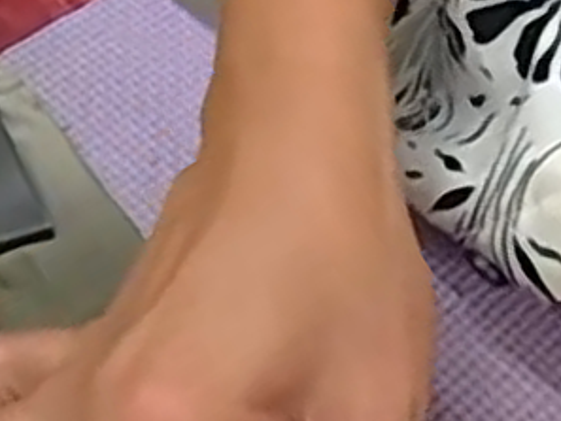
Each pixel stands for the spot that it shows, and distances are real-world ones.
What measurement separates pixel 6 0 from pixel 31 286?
0.118 meters

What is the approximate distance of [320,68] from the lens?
26.2cm

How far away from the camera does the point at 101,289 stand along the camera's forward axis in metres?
0.317

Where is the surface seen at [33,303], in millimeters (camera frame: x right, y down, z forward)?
(-63, 24, 313)

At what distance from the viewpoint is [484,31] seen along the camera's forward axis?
0.989 ft

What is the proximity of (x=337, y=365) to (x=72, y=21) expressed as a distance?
0.179m

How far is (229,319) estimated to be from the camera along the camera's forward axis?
0.234 metres

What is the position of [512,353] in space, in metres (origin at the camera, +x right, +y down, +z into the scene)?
(0.060, 0.037, 0.327)

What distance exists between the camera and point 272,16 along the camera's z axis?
10.42 inches

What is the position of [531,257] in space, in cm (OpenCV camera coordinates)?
(5.6, 1.0, 28.1)

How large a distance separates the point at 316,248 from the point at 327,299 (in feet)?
0.034

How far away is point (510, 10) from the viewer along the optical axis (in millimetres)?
292

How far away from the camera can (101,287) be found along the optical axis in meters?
0.317

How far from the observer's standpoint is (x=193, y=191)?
25.9 cm

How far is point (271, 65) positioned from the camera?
260 millimetres
